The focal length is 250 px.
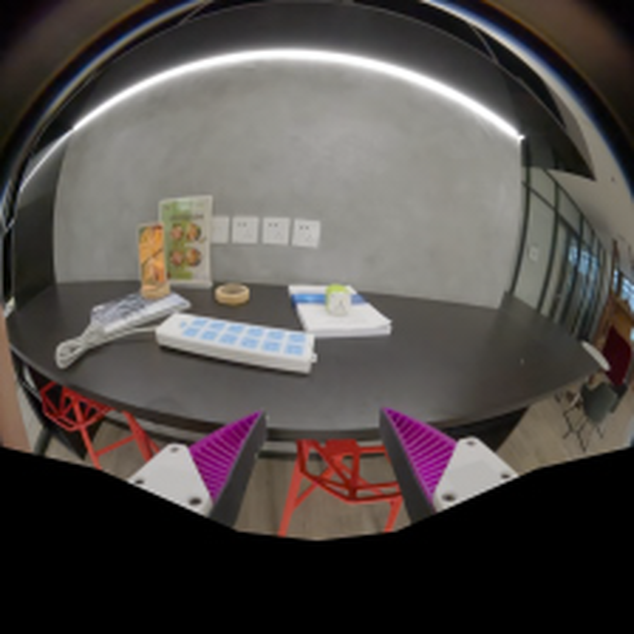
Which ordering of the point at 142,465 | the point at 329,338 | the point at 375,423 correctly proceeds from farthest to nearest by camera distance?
the point at 142,465
the point at 329,338
the point at 375,423

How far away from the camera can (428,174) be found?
71.9cm

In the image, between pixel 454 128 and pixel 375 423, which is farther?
pixel 454 128

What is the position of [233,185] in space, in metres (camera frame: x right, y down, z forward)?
(-0.275, -0.429, 0.698)

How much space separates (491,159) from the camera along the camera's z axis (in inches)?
26.66

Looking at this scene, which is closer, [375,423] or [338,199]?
[375,423]

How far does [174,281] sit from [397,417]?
859 mm

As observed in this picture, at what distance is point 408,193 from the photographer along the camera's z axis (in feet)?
2.457

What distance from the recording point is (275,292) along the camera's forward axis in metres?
0.788

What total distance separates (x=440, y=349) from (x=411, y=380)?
0.174m

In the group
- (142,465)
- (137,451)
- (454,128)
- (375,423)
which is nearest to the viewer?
(375,423)

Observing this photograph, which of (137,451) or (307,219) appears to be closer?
(307,219)

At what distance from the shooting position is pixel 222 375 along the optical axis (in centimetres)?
40.3

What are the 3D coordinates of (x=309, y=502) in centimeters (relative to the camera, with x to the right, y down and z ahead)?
(-3.8, 94.9, 99.5)

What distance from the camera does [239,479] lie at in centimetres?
9.2

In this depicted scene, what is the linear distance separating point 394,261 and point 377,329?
1.210 ft

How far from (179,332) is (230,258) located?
42.9 centimetres

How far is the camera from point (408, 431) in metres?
0.120

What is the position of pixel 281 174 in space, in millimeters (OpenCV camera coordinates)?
(-115, -458, 699)

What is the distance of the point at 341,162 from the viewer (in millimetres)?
696

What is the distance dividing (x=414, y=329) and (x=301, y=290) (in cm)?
35.9

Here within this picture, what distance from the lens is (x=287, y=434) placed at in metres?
0.320

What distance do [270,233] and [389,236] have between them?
0.407 metres
